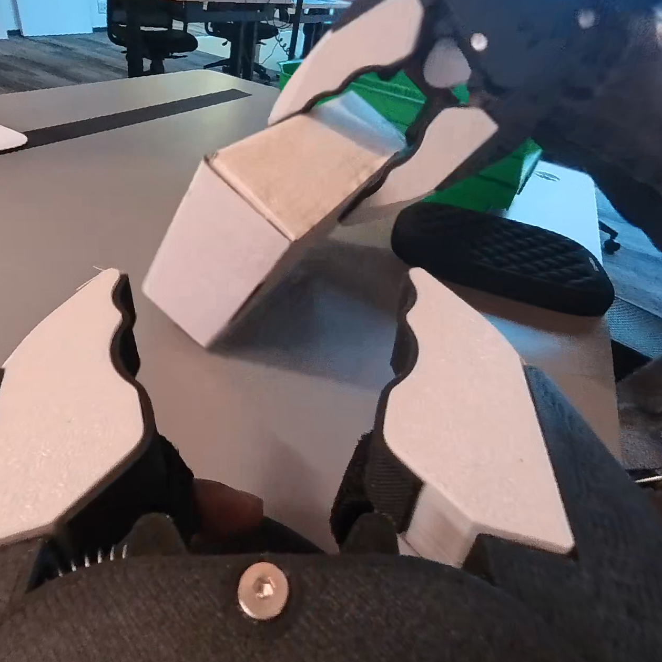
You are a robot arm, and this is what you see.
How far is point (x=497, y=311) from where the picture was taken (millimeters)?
354 millimeters.
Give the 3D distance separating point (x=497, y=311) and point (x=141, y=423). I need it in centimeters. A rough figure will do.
33 centimeters.
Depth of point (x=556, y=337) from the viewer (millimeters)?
344 millimeters.
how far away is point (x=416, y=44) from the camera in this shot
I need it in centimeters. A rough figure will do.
20 centimeters.
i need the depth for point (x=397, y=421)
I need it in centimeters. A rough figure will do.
8 centimeters.
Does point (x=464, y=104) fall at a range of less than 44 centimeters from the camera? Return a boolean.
True
